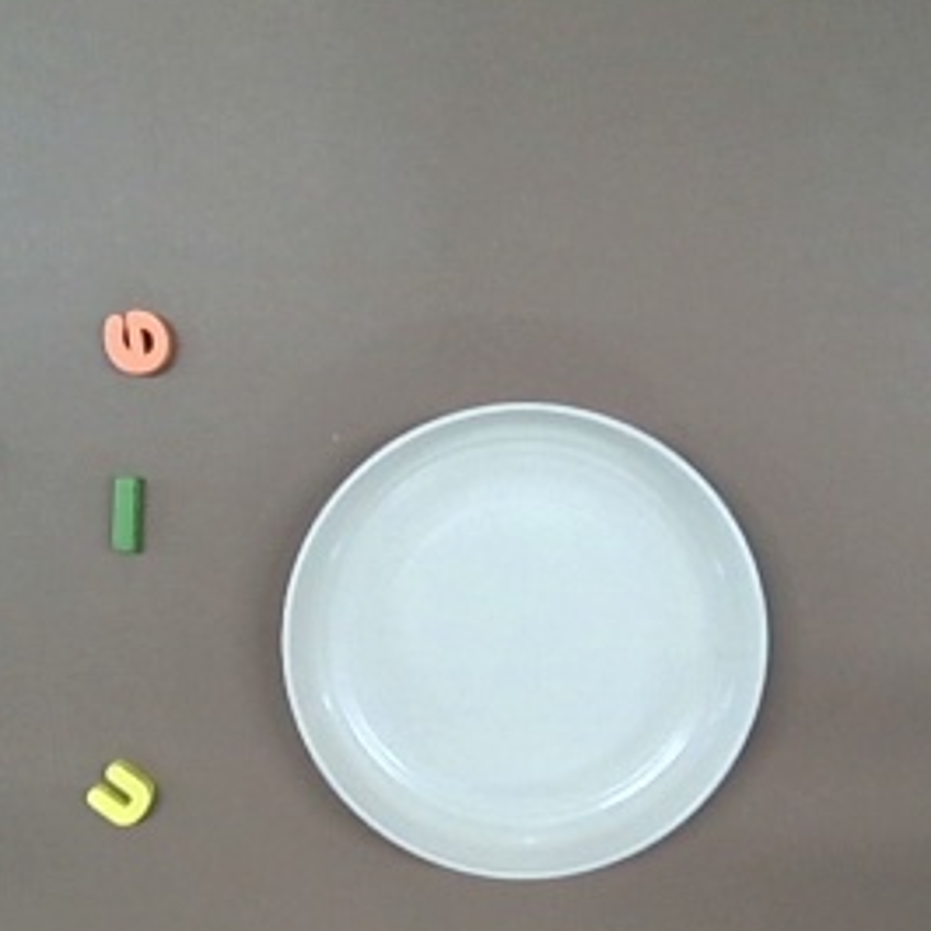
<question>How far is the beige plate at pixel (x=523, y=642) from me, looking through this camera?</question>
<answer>The beige plate at pixel (x=523, y=642) has a depth from the camera of 22.7 inches.</answer>
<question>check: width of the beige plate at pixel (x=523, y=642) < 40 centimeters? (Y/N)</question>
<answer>Y.</answer>
